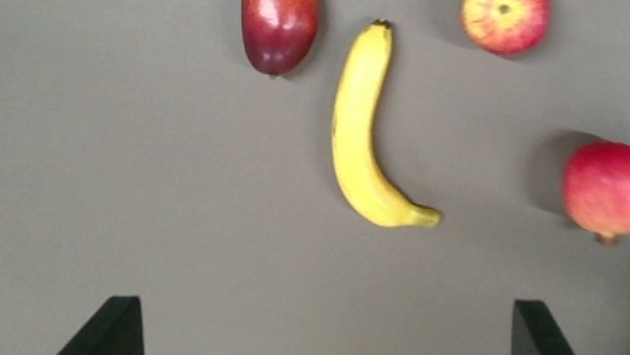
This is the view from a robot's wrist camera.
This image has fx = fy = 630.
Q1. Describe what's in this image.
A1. A yellow banana and three reddish fruits, some cut off by the frame, sit on a plain gray surface, with two dark gripper tips showing at the bottom corners.

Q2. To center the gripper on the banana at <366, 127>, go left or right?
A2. right

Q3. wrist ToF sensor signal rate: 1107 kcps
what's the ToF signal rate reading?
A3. The ToF signal rate is 1107 kcps.

